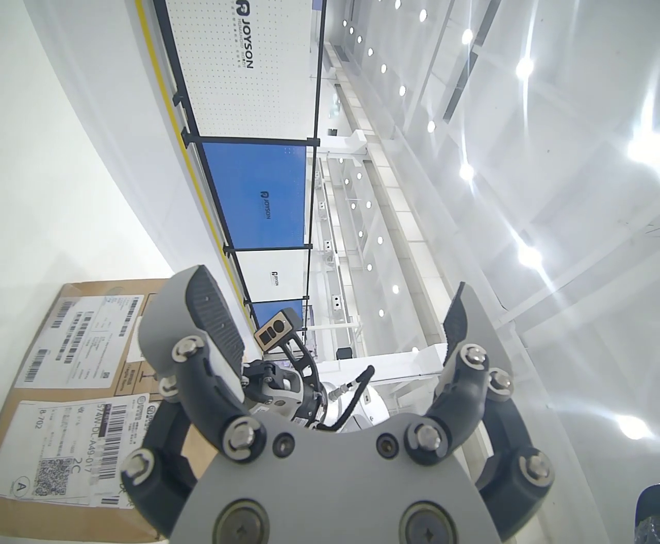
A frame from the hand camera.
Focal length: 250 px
Q1. Is the surface at (218, 413) set back farther from the camera than the surface at (265, 312)? Return a boolean.
A1. false

Q2. The surface at (76, 358) is it farther from camera than the surface at (451, 105)? Return a boolean.
A2. false

Q3. How far off is the surface at (202, 321) from whoever took this picture? (in cm) Leave out the unit.
A3. 8.6

Q4. Who's farther from the camera here, the surface at (229, 342) or the surface at (264, 62)?
A4. surface at (264, 62)

Q5. how far is it the surface at (264, 62) to the surface at (218, 413)
(in cm) Leave out the unit.
A5. 233.0

